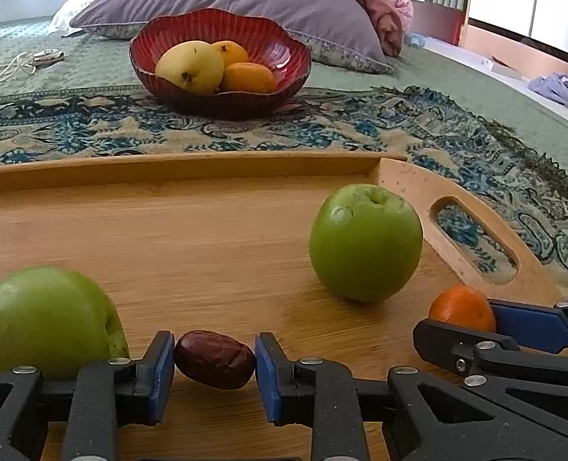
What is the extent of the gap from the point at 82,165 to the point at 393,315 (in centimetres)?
21.7

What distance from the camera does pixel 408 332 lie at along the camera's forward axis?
208mm

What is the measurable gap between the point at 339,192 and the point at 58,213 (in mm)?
169

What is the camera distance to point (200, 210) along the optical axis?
268 millimetres

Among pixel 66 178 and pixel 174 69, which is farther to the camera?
pixel 174 69

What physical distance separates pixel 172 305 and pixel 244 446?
79 millimetres

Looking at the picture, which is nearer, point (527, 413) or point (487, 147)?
point (527, 413)

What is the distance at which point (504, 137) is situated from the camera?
554 millimetres

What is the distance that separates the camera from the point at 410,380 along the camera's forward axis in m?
0.095

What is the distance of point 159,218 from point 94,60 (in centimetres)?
54.0

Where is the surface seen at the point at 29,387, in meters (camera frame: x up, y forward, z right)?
(-0.035, 0.077, -0.054)

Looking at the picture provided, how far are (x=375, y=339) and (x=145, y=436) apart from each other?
114 mm

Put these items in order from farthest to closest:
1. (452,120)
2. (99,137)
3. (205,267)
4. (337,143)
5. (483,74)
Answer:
(483,74)
(452,120)
(337,143)
(99,137)
(205,267)

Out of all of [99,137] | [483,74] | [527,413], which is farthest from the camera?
[483,74]

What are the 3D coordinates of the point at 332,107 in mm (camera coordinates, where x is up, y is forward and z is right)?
(148, 509, 61)

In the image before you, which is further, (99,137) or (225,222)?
(99,137)

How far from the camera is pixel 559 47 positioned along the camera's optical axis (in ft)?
3.532

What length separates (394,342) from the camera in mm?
200

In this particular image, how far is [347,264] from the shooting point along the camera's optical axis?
0.199m

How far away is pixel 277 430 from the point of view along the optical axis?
15.3 cm

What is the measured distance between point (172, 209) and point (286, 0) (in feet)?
2.260

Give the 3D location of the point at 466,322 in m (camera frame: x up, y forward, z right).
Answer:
(-0.039, 0.173, 0.080)

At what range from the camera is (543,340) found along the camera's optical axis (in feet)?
0.520
